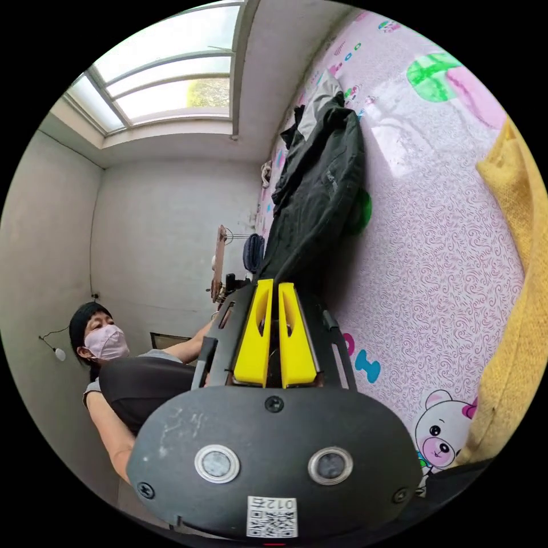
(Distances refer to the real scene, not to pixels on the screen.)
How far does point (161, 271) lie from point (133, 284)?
0.612 m

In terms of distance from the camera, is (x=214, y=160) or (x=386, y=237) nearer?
(x=386, y=237)

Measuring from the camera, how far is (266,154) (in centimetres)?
198.0

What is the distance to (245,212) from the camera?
244.7 cm

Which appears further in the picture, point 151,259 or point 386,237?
point 151,259

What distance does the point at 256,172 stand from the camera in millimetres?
2290

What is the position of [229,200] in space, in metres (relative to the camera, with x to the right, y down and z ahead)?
(-0.680, -1.256, 2.322)

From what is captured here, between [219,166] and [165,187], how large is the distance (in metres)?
0.940

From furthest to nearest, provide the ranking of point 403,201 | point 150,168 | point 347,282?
point 150,168 → point 347,282 → point 403,201

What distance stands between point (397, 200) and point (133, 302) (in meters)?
3.374

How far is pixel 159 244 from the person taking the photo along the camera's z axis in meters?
2.161

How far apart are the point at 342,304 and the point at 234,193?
2.568 m

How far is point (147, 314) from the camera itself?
2.316 m

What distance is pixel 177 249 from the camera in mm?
2272

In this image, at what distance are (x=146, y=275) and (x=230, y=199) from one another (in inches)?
73.87

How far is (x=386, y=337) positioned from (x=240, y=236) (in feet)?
8.375

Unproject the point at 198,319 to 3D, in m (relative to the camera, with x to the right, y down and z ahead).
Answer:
(-1.312, 0.695, 2.616)

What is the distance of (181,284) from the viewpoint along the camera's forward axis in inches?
94.80

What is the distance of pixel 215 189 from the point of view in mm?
2215

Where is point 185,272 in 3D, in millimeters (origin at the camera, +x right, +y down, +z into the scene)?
(-1410, -120, 2391)

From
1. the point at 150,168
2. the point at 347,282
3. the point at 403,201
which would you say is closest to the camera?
the point at 403,201

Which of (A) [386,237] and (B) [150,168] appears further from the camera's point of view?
(B) [150,168]

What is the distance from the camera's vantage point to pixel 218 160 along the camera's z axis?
2.094 metres
